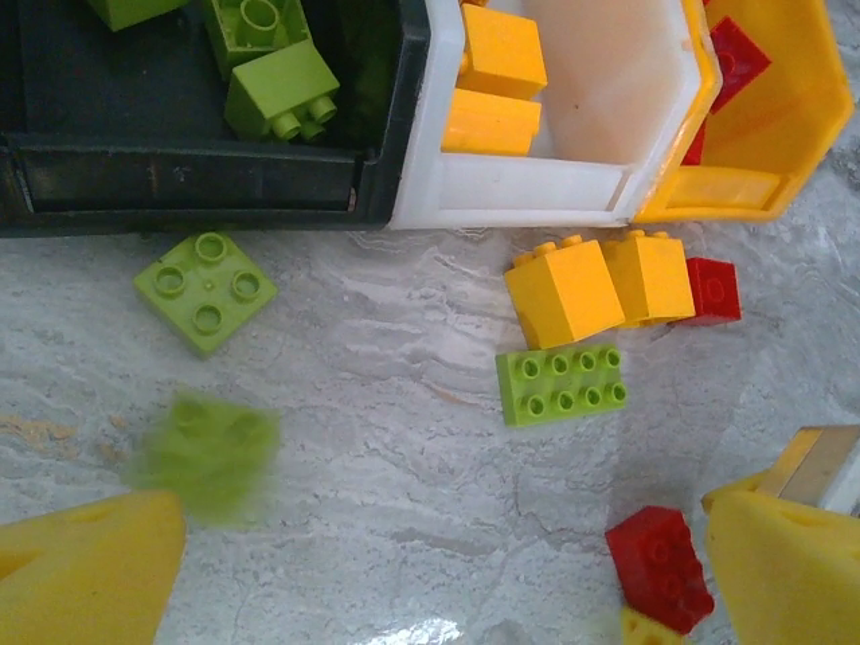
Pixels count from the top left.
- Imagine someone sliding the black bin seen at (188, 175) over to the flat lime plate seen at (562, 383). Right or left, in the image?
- right
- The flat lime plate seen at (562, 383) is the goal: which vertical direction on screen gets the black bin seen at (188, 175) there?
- down
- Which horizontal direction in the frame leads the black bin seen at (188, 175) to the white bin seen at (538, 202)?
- right
